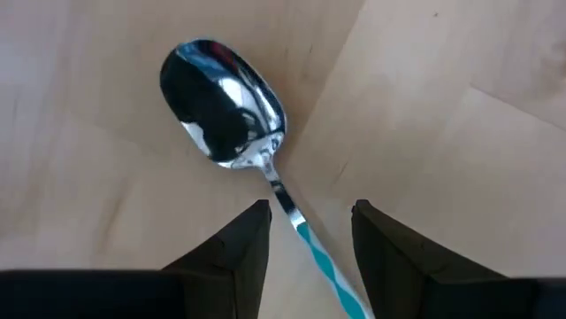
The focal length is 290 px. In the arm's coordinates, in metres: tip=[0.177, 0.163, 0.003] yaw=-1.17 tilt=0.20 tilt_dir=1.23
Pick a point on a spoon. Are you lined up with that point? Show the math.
Spoon: pixel (225, 102)
Going straight down, the gripper lands at: (312, 203)
Error right in the image: about -0.029 m
Error up in the image: about 0.039 m
Image right, in the arm's axes = (cos(yaw), sin(yaw)) = (cos(-1.17), sin(-1.17)) = (0.390, -0.921)
Image up, in the arm's axes = (-sin(yaw), cos(yaw)) = (0.921, 0.390)
Move = error right * image right + error up * image up = -0.029 * (0.390, -0.921) + 0.039 * (0.921, 0.390) = (0.025, 0.042) m
Goal = tip + move = (0.177, 0.163) + (0.025, 0.042) = (0.202, 0.205) m
Length of the move = sqrt(0.025^2 + 0.042^2) = 0.049 m
Lined up (within 0.02 m)? 0.049 >= 0.02, so no
